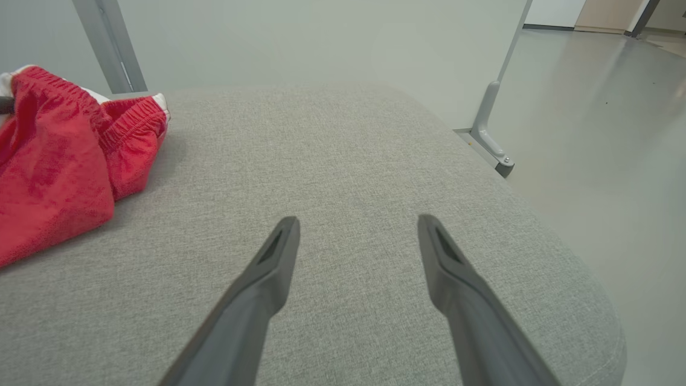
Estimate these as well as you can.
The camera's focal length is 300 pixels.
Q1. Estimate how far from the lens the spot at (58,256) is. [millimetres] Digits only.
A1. 192

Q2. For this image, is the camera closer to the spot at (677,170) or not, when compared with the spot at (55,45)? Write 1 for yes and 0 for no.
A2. 0

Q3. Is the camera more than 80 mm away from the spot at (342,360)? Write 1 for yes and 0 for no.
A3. 1

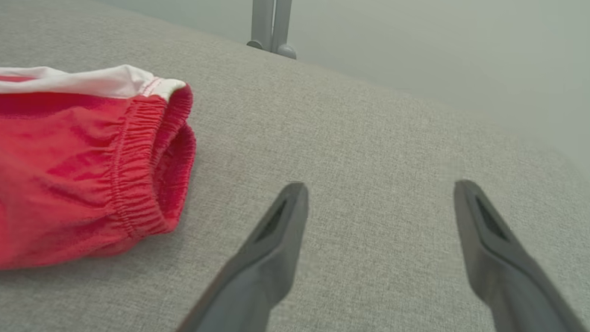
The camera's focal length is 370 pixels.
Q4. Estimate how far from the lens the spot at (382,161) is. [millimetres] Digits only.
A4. 312

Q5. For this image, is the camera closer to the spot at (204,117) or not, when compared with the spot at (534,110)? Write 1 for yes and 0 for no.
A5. 1

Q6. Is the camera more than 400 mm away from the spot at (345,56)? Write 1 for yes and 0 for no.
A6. 1

